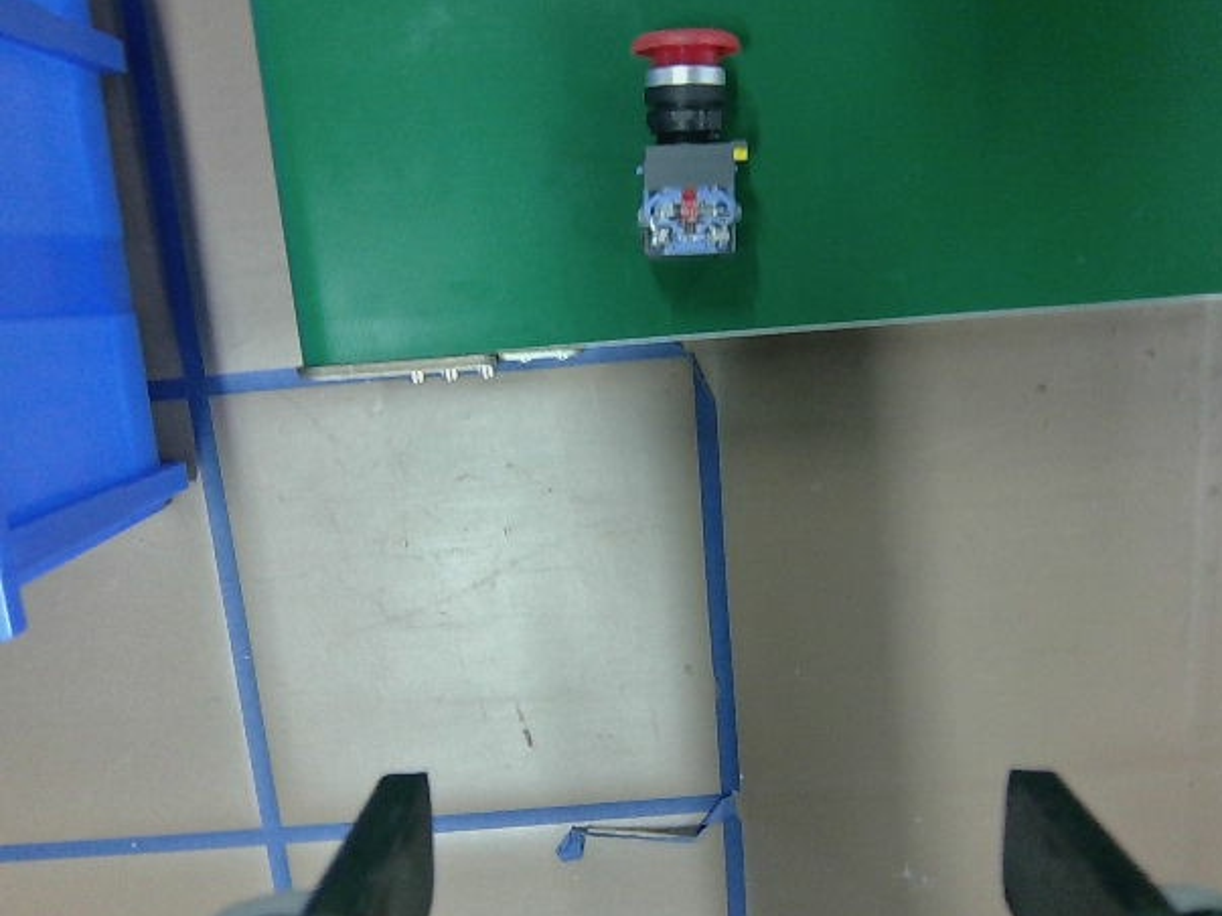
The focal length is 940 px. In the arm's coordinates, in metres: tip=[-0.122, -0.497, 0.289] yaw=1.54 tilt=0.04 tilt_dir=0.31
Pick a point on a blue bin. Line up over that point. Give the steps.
Blue bin: pixel (84, 475)
Where the gripper would land: (676, 481)
Gap right in the picture ≈ -0.248 m
Gap up in the picture ≈ 0.019 m
Picture right, in the arm's axes = (cos(yaw), sin(yaw)) = (cos(1.54), sin(1.54)) = (0.031, 1.000)
Picture up, in the arm's axes = (-sin(yaw), cos(yaw)) = (-1.000, 0.031)
Move = gap right × picture right + gap up × picture up = -0.248 × (0.031, 1.000) + 0.019 × (-1.000, 0.031) = (-0.027, -0.247) m
Target = tip + move = (-0.122, -0.497) + (-0.027, -0.247) = (-0.149, -0.744) m
Length of the move = √((-0.027)² + (-0.247)²) = 0.248 m
Already lined up (within 0.02 m)? 0.248 ≥ 0.02, so no
